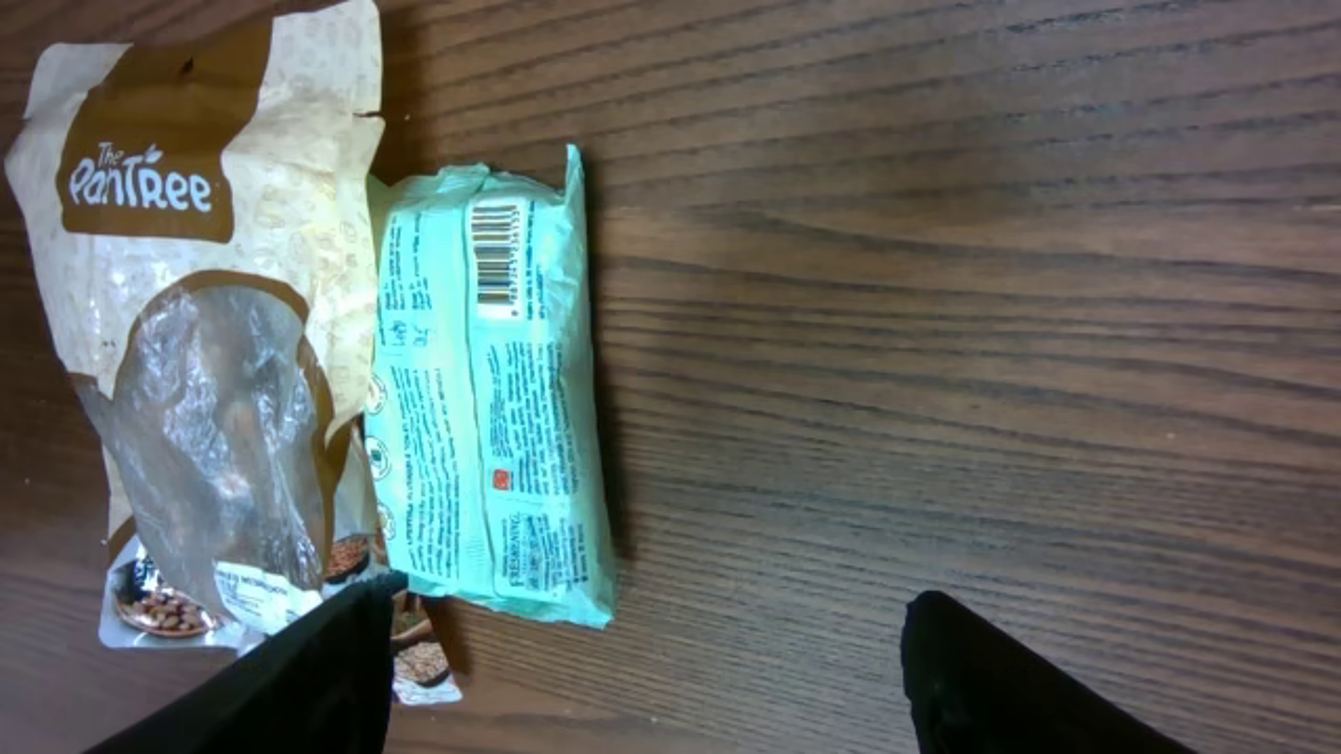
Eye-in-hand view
how long the teal packet at pixel (482,401) in real life
Measure in centimetres. Number only.
Answer: 12.1
Depth of the brown snack pouch at pixel (189,160) from the viewer? Measure in centimetres. Number only.
Answer: 18.0
distance camera the teal packet at pixel (482,401)
Measure in centimetres. Number only.
Answer: 17.9
